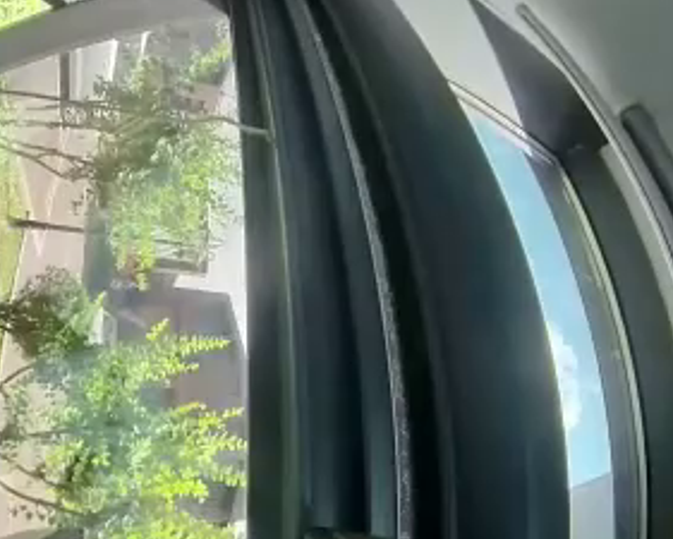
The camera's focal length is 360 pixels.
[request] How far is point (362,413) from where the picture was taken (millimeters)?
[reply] Somewhere near 104 millimeters.
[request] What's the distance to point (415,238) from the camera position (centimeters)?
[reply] Around 15.2 centimeters.
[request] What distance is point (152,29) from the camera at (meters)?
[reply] Point (152,29) sits about 0.360 meters away.
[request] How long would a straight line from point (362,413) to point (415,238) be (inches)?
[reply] It comes to 2.9 inches.
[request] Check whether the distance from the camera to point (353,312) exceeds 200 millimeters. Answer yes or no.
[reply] no
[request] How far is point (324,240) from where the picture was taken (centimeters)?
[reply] That's 12.5 centimeters.
